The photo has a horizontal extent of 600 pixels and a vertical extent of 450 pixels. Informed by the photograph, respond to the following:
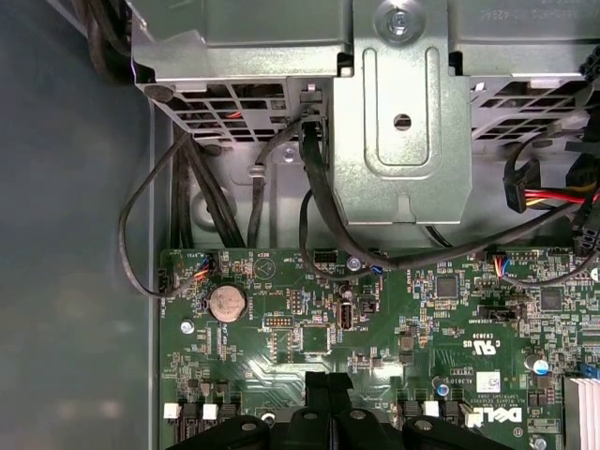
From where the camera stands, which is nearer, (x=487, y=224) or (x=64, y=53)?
(x=64, y=53)

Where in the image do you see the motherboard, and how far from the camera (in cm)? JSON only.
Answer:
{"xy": [404, 319], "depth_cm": 20.7}

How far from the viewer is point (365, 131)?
5.08 inches

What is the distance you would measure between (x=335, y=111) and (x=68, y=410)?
0.480 ft

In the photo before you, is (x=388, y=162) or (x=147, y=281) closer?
(x=388, y=162)

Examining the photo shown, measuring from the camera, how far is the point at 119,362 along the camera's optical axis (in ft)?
0.568

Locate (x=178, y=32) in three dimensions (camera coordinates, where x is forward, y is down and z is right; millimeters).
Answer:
(104, -56, -34)

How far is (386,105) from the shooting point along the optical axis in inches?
5.08

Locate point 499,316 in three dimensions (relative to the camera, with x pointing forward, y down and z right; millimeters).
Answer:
(200, 47, 108)

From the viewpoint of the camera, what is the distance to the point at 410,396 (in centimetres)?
20.5

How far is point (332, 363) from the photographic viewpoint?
0.207 m

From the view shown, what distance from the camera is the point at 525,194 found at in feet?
0.563

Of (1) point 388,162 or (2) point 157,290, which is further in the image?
(2) point 157,290

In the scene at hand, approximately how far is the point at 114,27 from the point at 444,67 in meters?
0.118

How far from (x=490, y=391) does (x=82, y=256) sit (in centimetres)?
21.6

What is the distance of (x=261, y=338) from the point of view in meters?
0.209

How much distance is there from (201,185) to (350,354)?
13.1 centimetres

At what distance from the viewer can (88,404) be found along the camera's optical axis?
0.485 ft
